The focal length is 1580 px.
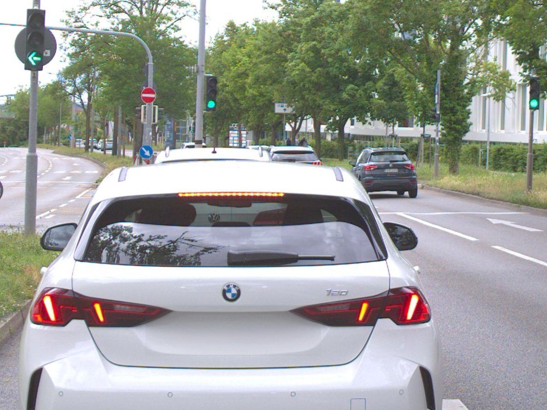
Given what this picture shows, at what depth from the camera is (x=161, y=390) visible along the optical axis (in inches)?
242

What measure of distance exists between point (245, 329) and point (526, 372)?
17.4 feet

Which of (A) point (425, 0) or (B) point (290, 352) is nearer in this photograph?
(B) point (290, 352)

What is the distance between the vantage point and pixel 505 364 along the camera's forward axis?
456 inches

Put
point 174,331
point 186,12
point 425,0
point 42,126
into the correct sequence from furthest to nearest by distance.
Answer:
point 186,12
point 425,0
point 42,126
point 174,331

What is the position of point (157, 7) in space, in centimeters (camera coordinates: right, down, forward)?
(-485, -825, 6609)

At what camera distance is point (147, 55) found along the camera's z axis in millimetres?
64777

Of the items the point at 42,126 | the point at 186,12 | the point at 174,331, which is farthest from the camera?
the point at 186,12

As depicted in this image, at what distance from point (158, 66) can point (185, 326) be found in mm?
59083

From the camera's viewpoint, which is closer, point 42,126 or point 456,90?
point 42,126

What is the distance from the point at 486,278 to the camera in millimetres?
19267

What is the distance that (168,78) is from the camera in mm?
63761

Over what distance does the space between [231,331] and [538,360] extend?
6.12m

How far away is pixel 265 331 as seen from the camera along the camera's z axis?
6.23 metres

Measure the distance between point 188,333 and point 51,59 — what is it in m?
16.3

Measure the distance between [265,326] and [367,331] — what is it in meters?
0.41

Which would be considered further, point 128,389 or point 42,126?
point 42,126

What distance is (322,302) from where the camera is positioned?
6.19 m

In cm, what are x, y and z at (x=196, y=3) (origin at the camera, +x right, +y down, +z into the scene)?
(-373, -974, 7652)

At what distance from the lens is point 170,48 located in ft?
214

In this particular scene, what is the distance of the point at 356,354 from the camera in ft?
20.5

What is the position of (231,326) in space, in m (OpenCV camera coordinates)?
(-0.16, 0.47, 6.20)

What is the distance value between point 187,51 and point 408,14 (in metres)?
9.88
